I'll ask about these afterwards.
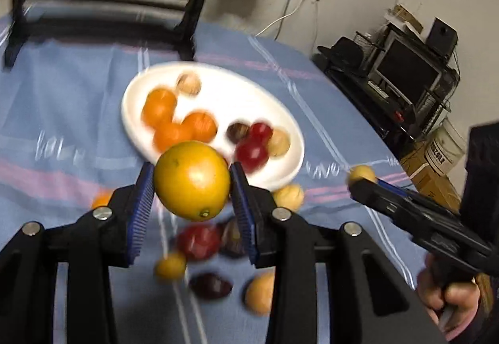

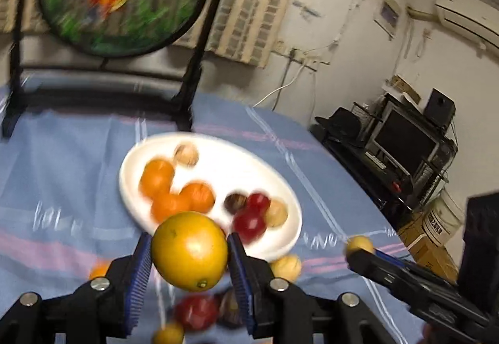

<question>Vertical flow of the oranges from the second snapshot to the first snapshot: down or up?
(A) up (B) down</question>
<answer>(A) up</answer>
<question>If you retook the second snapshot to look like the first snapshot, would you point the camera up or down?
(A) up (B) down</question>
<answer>(B) down</answer>
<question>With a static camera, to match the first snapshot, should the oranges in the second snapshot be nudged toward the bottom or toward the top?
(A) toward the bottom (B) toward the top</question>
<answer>(B) toward the top</answer>
